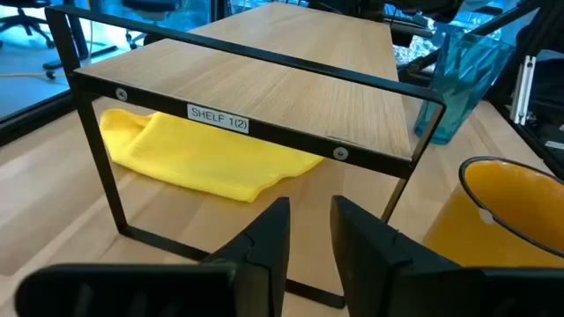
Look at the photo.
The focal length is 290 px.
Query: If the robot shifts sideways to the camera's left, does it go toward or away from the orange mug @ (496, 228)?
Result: away from
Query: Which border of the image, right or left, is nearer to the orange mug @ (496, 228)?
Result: right
